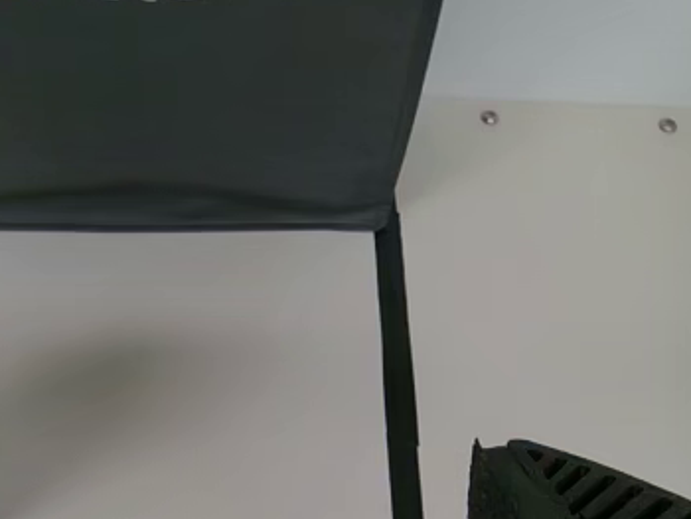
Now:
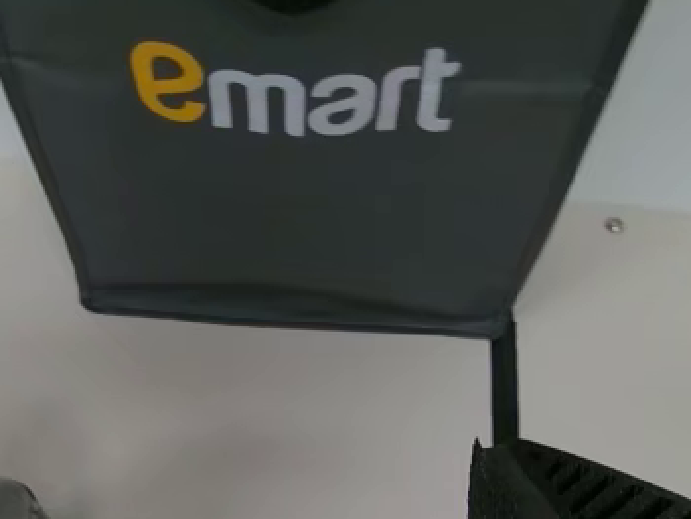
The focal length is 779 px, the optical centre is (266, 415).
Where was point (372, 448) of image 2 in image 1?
[263, 343]
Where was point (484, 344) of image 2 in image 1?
[368, 236]
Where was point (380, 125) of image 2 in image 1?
out of view
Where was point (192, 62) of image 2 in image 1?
out of view
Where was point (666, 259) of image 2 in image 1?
[539, 147]
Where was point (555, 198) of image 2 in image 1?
[418, 66]
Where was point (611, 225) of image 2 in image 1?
[485, 118]
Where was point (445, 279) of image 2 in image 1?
[322, 166]
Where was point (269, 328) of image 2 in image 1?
[153, 234]
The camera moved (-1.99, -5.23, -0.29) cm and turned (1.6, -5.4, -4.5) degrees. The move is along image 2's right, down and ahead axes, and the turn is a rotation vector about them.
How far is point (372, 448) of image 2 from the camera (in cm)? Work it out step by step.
Match in image 1: (263, 343)
Lens distortion: small
With the camera's turn undone = (263, 343) rotated by (-1.6, 5.4, 4.5) degrees = (341, 367)
Parallax in y = 367 - 448 = -81 px
Pixels from centre = 367 - 415 = -48 px
Depth = (focal length * move down - pixels from centre * move ahead) / parallax = (779 * (-5.23) - (-48) * (-0.29)) / (-81) = (-4074.17 - 13.92) / (-81) = -4088.09 / (-81) = 50.5 cm
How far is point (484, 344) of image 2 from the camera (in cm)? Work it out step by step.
Match in image 1: (368, 236)
Lens distortion: small
With the camera's turn undone = (368, 236) rotated by (-1.6, 5.4, 4.5) degrees = (456, 267)
Parallax in y = 267 - 344 = -77 px
Pixels from centre = 267 - 415 = -148 px
Depth = (focal length * move down - pixels from centre * move ahead) / parallax = (779 * (-5.23) - (-148) * (-0.29)) / (-77) = (-4074.17 - 42.92) / (-77) = -4117.09 / (-77) = 53.5 cm
